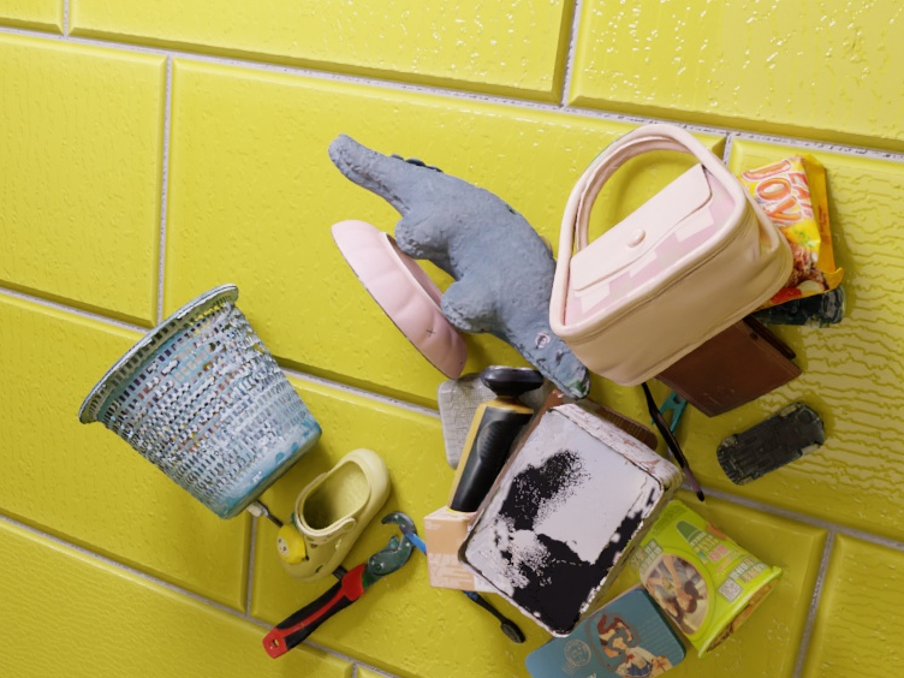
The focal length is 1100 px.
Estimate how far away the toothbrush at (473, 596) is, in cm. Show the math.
Edge pixels: (392, 514), (524, 641)
Physical size across the view ~ 20.2 cm
Size in the image = sqrt((524 - 392)**2 + (641 - 514)**2) = 183 px
Distance from the camera = focal length * physical size / size in the image = 1100 * 20.2 / 183 = 121.4 cm
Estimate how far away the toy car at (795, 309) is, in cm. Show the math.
Edge pixels: (755, 319), (844, 292)
Physical size across the view ~ 8.2 cm
Size in the image = sqrt((844 - 755)**2 + (319 - 292)**2) = 93 px
Distance from the camera = focal length * physical size / size in the image = 1100 * 8.2 / 93 = 97.0 cm
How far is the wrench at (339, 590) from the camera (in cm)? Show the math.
Edge pixels: (262, 640), (414, 528)
Physical size across the view ~ 22.2 cm
Size in the image = sqrt((414 - 262)**2 + (640 - 528)**2) = 189 px
Distance from the camera = focal length * physical size / size in the image = 1100 * 22.2 / 189 = 129.2 cm
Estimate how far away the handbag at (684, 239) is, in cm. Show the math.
Edge pixels: (555, 334), (743, 183)
Physical size across the view ~ 20.9 cm
Size in the image = sqrt((743 - 555)**2 + (334 - 183)**2) = 241 px
Distance from the camera = focal length * physical size / size in the image = 1100 * 20.9 / 241 = 95.4 cm
